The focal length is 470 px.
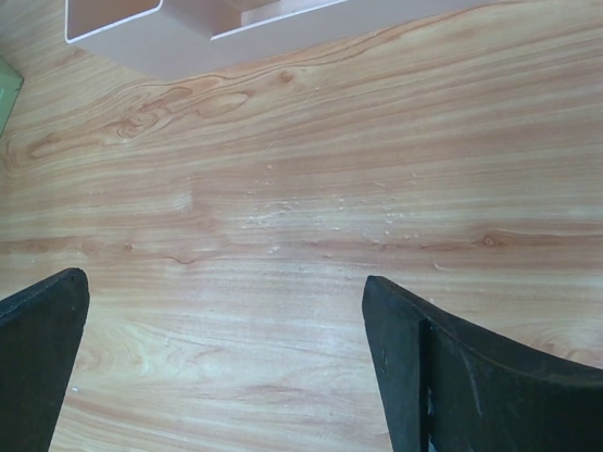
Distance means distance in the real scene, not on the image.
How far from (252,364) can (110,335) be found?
0.140m

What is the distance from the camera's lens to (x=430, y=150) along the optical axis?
26.7cm

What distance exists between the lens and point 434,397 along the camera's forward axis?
3.80 inches

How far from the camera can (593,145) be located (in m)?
0.235

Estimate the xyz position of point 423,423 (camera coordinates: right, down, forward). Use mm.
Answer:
(25, 42, 102)

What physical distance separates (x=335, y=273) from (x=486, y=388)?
21.2 centimetres

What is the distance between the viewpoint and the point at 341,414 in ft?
0.926

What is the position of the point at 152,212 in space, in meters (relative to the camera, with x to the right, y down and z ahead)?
(-0.117, -0.011, 0.356)

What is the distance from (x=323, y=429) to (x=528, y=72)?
228 mm

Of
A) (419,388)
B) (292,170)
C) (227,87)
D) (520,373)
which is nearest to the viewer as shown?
(520,373)

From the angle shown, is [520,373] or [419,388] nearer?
[520,373]

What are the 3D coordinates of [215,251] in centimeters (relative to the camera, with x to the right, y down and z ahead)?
(-6.2, 1.8, 32.7)

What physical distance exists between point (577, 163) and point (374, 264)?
0.110 metres

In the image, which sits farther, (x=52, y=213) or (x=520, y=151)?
(x=52, y=213)

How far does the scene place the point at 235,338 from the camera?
0.317 m

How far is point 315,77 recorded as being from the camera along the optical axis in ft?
0.980

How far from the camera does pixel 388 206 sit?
27.6 cm

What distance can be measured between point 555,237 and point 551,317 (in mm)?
39

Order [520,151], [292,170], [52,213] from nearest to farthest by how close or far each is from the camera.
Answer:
[520,151]
[292,170]
[52,213]

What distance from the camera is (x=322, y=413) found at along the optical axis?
0.942 feet

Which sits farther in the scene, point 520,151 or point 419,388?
point 520,151

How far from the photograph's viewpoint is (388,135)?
10.92 inches

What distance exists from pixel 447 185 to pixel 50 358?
0.702ft
